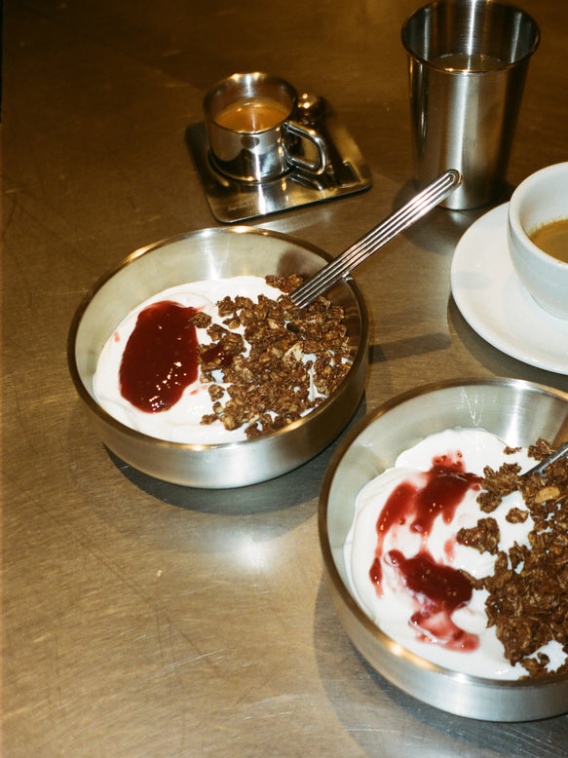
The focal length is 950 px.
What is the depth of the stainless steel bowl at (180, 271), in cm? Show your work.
Edges: (66, 356), (369, 356)
True span ~ 14.5 cm
Span in pixels = 369 - 66 = 303 px
Depth = focal length * true span / span in pixels = 950 * 14.5 / 303 = 45.5 cm
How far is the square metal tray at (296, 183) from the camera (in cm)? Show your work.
Edges: (200, 182), (355, 141)
True span ~ 10.0 cm
Span in pixels = sqrt((355 - 200)**2 + (182 - 141)**2) = 160 px
Depth = focal length * true span / span in pixels = 950 * 10.0 / 160 = 59.4 cm
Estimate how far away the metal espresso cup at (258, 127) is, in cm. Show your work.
Edges: (207, 140), (324, 141)
True span ~ 7.3 cm
Span in pixels = sqrt((324 - 207)**2 + (141 - 140)**2) = 117 px
Depth = focal length * true span / span in pixels = 950 * 7.3 / 117 = 59.3 cm
